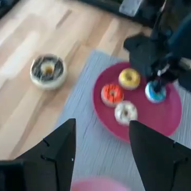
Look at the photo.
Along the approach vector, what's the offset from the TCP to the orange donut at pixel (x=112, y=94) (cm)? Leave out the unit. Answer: 26.1
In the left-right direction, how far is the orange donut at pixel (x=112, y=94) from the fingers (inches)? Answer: right by 1.5
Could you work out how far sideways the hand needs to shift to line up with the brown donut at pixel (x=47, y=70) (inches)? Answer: left by 4.1
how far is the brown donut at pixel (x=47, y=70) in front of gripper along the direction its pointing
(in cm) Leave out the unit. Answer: 28.2
